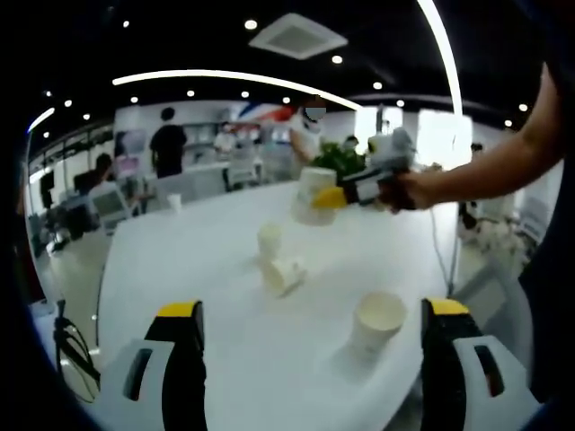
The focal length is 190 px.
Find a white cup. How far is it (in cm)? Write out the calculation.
Position in the image: (314, 180)
Edges: (312, 225), (315, 168)
Apparent size = √((315 - 312)² + (225 - 168)²) = 57 px
Actual size ≈ 9.0 cm
Depth = focal length × actual size / apparent size = 190 × 9.0 / 57 = 30.0 cm
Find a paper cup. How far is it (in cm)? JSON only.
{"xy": [380, 313], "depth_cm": 21.8}
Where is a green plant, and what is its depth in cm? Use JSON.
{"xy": [338, 159], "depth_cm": 88.4}
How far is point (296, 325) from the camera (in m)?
0.30
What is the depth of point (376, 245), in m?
0.58
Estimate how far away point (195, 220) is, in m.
0.74
